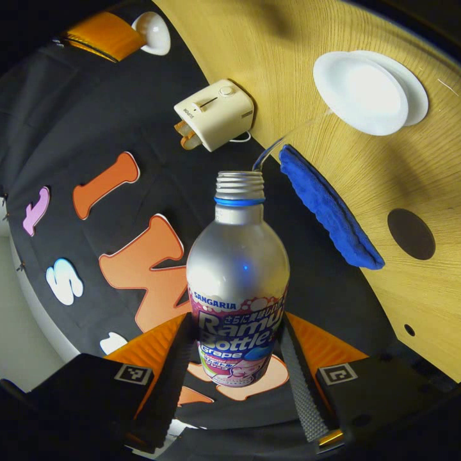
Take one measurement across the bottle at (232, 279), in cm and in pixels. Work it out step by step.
True size ≈ 5.4 cm
Endpoints: (187, 279), (288, 279)
Size in pixels = 288 - 187 = 101 px
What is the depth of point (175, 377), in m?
0.08
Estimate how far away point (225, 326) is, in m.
0.10
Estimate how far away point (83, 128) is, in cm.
46.8
